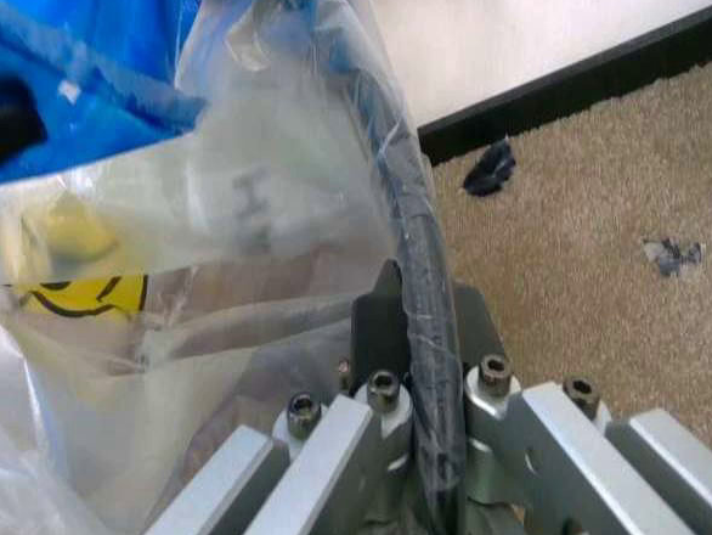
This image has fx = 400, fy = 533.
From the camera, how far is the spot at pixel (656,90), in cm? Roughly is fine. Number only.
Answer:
41
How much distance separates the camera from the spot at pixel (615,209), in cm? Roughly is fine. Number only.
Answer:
39
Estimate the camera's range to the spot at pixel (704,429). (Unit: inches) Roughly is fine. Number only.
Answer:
11
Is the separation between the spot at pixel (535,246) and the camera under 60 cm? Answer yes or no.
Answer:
Yes
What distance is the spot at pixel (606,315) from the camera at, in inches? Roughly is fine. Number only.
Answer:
14
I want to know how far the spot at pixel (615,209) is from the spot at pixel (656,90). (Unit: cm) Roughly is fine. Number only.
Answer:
11
